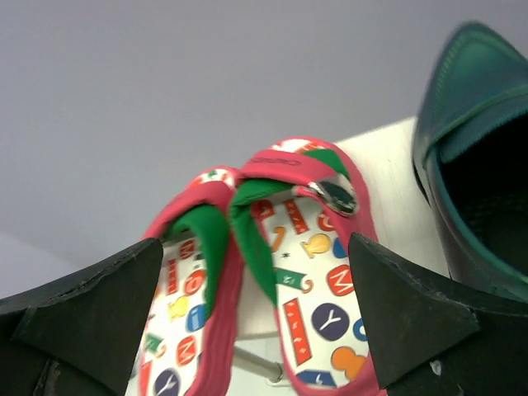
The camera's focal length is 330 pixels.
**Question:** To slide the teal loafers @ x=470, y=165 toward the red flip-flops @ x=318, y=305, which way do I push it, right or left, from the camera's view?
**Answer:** Left

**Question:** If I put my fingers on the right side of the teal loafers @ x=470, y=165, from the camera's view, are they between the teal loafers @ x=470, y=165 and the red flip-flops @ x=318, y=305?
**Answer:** No

